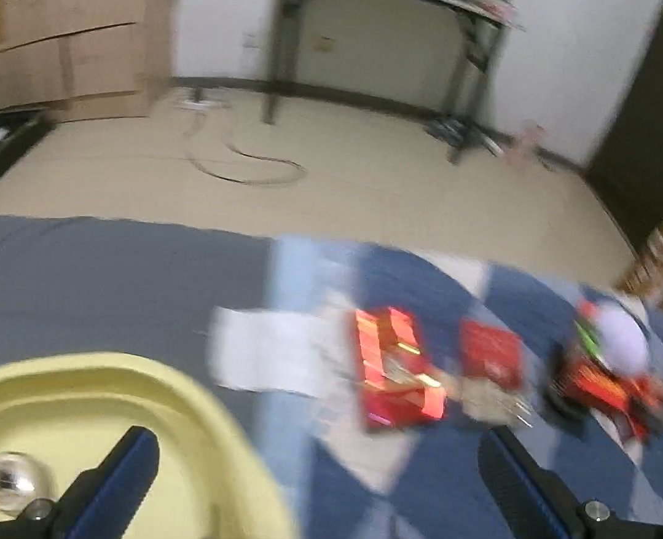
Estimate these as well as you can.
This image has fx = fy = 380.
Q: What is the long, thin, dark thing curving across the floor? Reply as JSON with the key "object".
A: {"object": "cable"}
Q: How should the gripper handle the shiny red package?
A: Gently, without crushing it.
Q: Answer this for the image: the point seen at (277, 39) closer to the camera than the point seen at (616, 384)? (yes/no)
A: No
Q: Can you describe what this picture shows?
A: A blurry view from a gripper over a grey and blue patterned cloth holding a yellow basin, a white folded item and several reddish items, with a tiled floor, a table's legs and cardboard boxes behind.
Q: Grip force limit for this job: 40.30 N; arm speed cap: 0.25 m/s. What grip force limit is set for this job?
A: 40.30 N
